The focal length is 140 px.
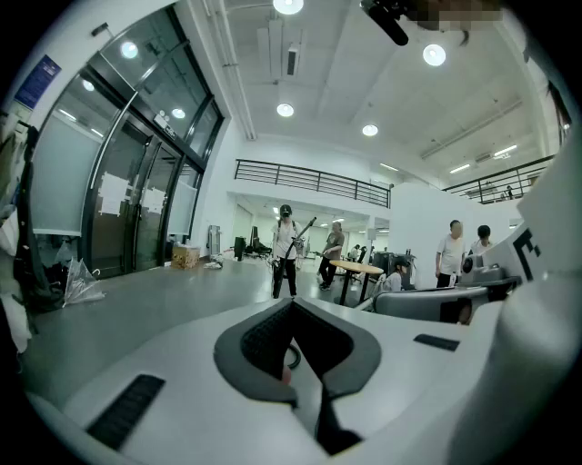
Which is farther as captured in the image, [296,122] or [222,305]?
[296,122]

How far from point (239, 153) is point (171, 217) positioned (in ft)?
11.37

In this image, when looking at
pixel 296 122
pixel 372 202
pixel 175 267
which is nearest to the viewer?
pixel 175 267

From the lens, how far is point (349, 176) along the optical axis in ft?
15.79

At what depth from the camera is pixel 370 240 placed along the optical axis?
410.7 centimetres

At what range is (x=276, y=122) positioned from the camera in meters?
4.06

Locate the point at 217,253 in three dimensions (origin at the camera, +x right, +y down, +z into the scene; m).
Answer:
(-2.249, 0.688, 3.900)

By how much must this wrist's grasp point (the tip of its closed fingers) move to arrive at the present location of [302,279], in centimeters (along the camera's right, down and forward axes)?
(30.0, 125.9, 352.5)

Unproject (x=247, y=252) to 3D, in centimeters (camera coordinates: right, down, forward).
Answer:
(-230.9, 114.7, 709.3)

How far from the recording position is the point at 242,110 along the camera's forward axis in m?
3.29

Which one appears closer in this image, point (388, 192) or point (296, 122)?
point (296, 122)

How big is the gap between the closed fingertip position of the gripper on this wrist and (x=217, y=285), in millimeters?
2709

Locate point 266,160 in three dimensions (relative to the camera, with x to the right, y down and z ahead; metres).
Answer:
(-0.875, -2.585, 4.607)

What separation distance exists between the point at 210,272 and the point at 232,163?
361.0 cm

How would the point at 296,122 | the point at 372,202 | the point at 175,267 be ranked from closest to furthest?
the point at 175,267, the point at 296,122, the point at 372,202

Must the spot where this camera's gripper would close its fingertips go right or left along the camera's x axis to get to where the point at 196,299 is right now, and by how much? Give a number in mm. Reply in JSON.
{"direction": "left", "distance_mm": 1354}

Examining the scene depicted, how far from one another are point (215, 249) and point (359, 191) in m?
5.33

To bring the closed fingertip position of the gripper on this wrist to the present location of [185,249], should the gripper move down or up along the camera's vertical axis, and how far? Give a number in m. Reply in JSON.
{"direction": "down", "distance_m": 0.324}

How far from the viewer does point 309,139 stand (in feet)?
14.92

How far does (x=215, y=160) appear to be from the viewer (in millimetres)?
3274

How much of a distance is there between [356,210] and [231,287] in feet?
14.81

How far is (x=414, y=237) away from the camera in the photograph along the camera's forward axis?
333.3 centimetres

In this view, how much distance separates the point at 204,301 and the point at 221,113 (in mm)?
4892

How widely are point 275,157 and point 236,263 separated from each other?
3.95m

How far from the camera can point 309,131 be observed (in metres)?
4.37

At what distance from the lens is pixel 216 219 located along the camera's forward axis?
3.99 metres

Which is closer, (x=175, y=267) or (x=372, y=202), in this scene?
(x=175, y=267)
